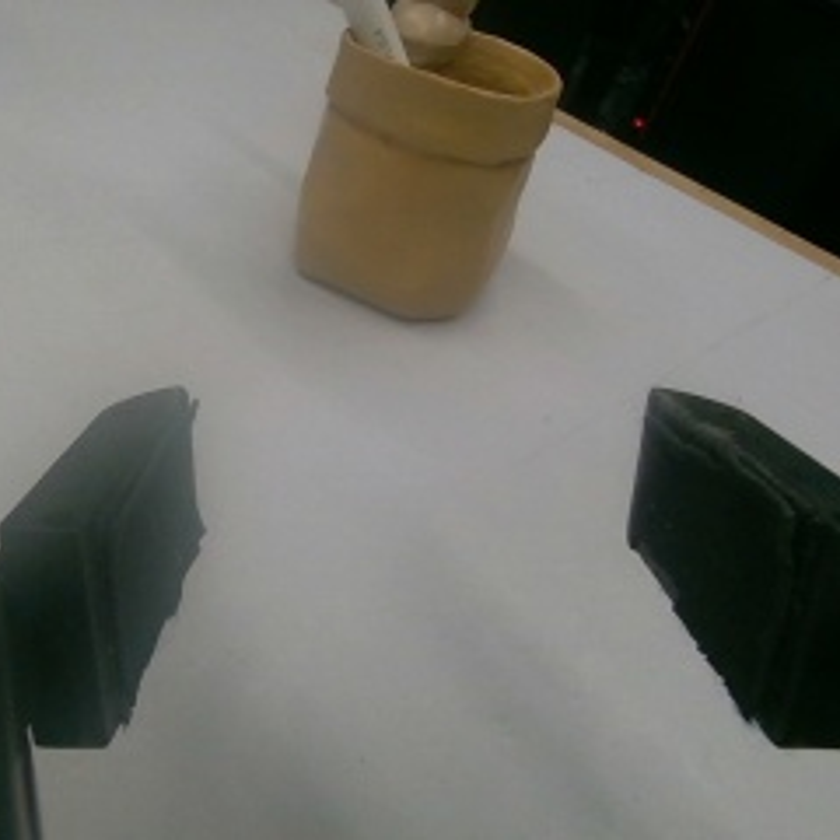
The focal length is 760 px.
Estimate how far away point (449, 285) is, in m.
0.25
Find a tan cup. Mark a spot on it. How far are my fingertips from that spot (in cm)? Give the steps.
Where the fingertips would meet: at (416, 463), depth ≈ 11.2 cm
Tan cup: at (432, 131), depth ≈ 21.1 cm
Forward = object depth - fingertip depth = 21.1 - 11.2 = 9.9 cm
Right of the fingertips ≈ 1.2 cm
Down from the fingertips ≈ -8.6 cm
Straight-line distance = √(forward² + right² + down²) = √(9.9² + 1.2² + (-8.6)²) = 13.2 cm
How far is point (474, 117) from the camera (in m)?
0.21
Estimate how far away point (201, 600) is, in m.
0.15
